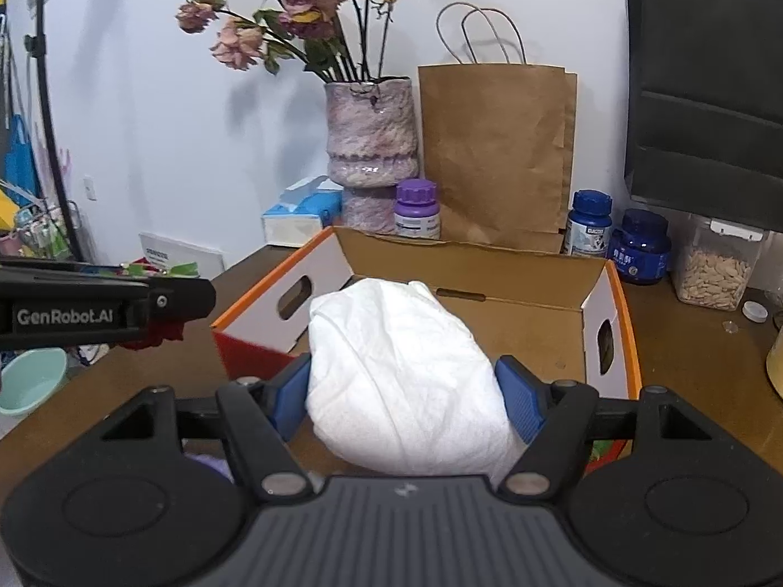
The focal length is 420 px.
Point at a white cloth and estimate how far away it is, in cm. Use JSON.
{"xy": [405, 397], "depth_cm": 12.0}
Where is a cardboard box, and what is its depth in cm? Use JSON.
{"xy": [556, 314], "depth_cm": 43.7}
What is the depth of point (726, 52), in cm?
30.2
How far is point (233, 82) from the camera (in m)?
0.725
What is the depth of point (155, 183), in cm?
97.5
